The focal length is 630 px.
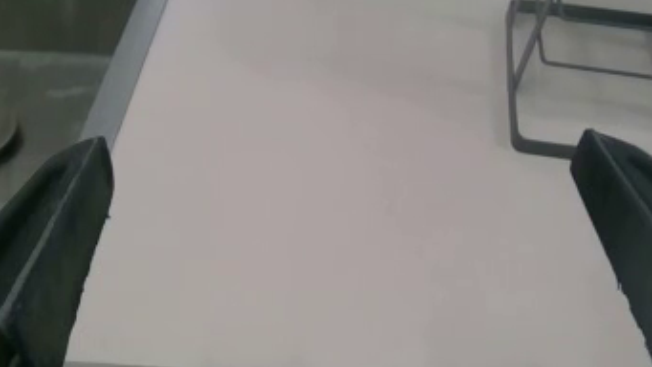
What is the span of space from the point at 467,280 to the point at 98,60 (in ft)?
1.70

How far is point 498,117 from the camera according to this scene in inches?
16.11

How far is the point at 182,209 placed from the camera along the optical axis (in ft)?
1.13

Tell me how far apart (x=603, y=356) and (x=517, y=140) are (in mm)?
141

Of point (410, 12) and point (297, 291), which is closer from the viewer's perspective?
point (297, 291)

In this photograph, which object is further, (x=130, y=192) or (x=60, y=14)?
(x=60, y=14)

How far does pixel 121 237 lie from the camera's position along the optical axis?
33.0cm

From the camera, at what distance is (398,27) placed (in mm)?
468

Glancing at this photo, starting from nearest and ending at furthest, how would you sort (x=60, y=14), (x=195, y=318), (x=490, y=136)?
(x=195, y=318) → (x=490, y=136) → (x=60, y=14)

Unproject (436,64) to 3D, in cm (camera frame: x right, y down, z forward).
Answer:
(7.8, -8.5, 44.3)

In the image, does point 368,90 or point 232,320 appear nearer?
point 232,320

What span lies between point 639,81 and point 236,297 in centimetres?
32.3

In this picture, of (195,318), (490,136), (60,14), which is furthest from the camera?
(60,14)

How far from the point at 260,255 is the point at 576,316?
0.16 meters

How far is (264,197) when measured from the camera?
0.35 meters

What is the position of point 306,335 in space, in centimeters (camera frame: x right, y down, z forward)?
(-0.9, 7.3, 30.0)

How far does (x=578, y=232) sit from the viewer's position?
351 millimetres

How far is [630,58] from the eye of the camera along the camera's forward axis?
0.46 meters

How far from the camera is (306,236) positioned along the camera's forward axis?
13.32 inches

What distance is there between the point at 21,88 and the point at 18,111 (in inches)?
1.30

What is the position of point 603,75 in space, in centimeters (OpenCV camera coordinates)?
(19.6, -7.6, 44.5)

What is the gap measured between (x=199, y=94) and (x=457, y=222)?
0.607 feet

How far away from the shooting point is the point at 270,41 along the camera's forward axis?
17.70 inches
